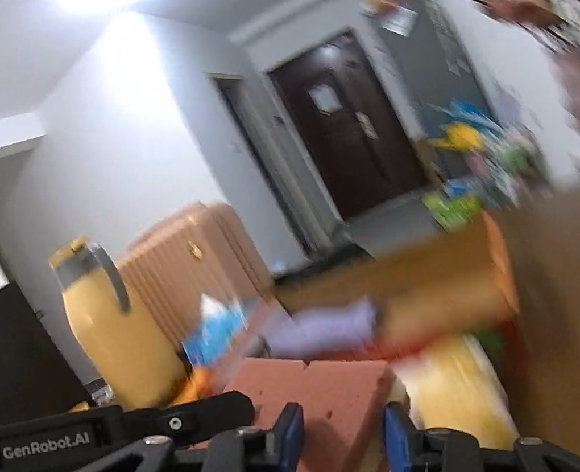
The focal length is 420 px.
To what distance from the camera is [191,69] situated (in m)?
3.445

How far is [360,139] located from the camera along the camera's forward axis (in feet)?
15.962

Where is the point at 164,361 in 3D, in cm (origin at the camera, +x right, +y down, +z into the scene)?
(-22.7, 21.3, 70.5)

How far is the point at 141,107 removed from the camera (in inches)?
119.91

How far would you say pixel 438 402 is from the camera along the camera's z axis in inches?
9.93

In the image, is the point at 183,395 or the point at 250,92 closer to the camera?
the point at 183,395

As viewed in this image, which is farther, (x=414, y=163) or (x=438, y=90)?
(x=414, y=163)

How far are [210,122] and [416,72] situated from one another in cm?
165.0

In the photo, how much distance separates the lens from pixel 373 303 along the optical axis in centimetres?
52.6

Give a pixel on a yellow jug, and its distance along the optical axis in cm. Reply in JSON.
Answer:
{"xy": [108, 324], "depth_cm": 66.1}

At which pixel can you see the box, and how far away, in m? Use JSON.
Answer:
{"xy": [444, 295], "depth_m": 0.492}

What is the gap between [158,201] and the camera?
10.583ft

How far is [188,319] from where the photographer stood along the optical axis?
2.628 ft

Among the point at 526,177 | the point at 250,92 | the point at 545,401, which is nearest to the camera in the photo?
the point at 545,401

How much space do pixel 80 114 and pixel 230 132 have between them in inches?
52.72

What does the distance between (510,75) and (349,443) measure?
216.8 cm

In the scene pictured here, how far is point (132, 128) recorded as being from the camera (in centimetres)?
311.1

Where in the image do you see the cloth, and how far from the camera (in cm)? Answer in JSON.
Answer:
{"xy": [324, 329], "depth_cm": 51.5}

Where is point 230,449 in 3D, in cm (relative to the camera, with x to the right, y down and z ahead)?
(-1.4, 4.6, 8.3)

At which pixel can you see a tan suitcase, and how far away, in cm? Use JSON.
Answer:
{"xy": [194, 255], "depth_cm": 75.7}

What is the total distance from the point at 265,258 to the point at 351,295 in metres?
2.719
